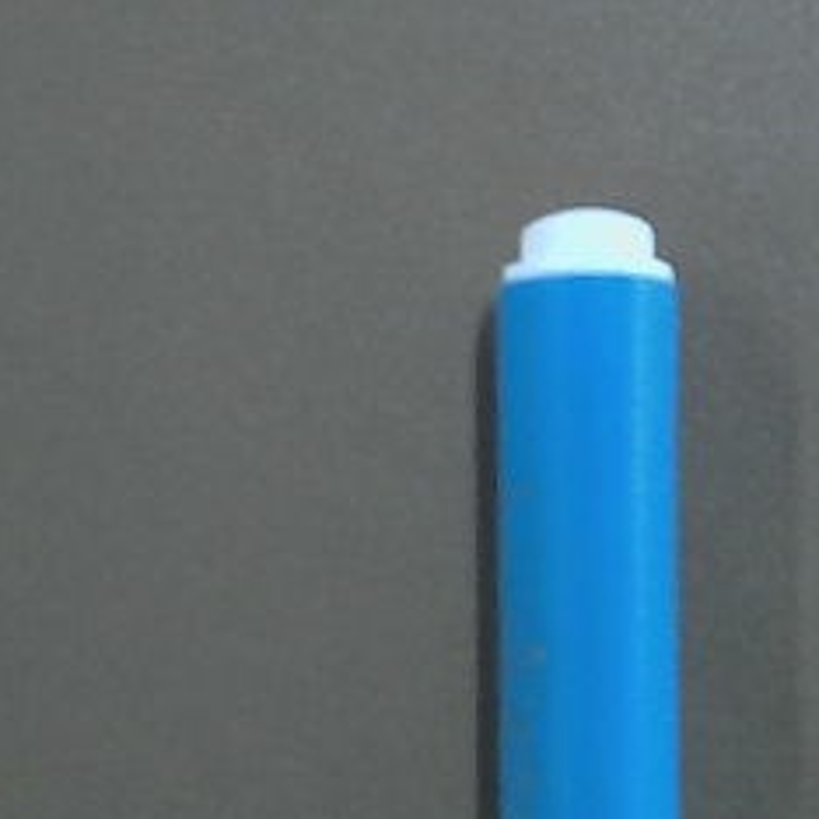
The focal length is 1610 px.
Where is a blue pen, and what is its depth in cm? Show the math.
Pixel: (586, 306)
Opposite edges: (503, 718), (678, 717)
Apparent span = √((678 - 503)² + (718 - 717)²) = 175 px
Actual span ≈ 1.5 cm
Distance = focal length × actual span / apparent span = 1610 × 1.5 / 175 = 13.8 cm
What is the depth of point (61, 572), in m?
0.148
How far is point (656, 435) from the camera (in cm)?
13.9
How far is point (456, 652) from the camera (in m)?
0.148
